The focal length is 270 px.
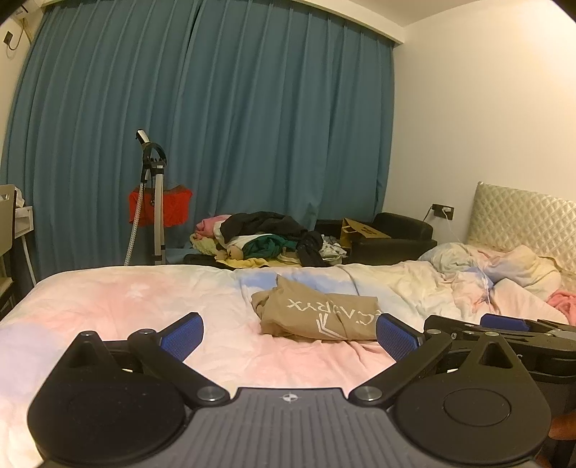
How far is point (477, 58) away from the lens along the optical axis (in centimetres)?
121.7

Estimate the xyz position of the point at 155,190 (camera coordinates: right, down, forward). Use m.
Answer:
(-0.727, -0.310, 1.297)

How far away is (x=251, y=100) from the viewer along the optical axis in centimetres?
169.9

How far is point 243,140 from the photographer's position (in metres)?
1.765

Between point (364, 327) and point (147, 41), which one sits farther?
point (147, 41)

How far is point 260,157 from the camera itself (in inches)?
73.39

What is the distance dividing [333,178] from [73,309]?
199.9 cm

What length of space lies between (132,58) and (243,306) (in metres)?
1.906

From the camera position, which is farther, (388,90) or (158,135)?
(388,90)

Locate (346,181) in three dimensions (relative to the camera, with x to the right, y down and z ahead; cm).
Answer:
(47.2, -56.0, 219.5)

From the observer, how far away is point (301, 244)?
1684mm

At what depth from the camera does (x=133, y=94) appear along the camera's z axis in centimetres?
140.2

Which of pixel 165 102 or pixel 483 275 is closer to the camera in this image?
pixel 483 275

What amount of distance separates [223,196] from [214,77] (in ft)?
2.942

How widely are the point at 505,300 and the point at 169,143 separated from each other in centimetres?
203.3

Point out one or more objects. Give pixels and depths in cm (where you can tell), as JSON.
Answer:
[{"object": "bed", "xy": [108, 306]}, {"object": "teal curtain", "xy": [216, 126], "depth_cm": 170.8}]

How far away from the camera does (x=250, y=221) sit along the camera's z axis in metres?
1.657

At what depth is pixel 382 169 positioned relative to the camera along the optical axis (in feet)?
7.465
